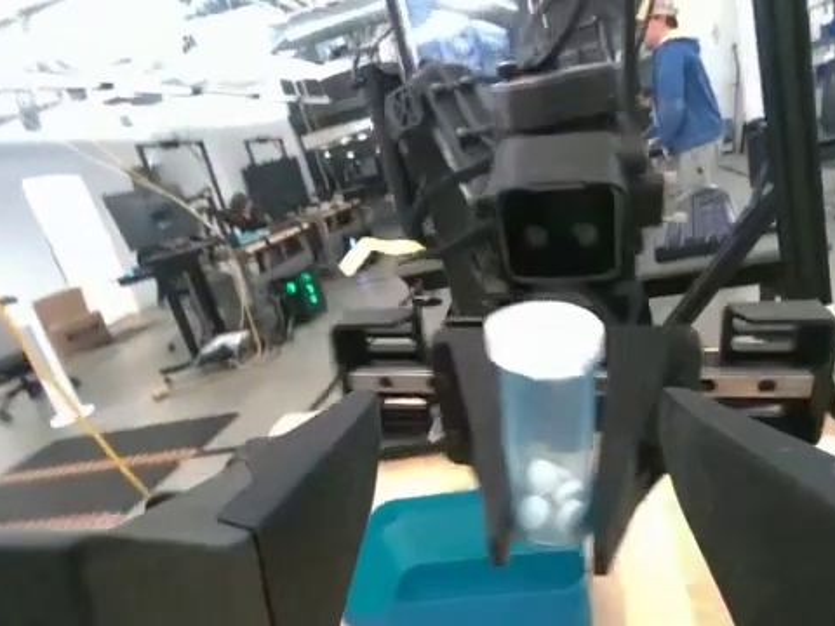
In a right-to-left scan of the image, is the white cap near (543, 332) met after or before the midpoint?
before

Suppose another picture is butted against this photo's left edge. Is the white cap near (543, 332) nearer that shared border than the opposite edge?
no

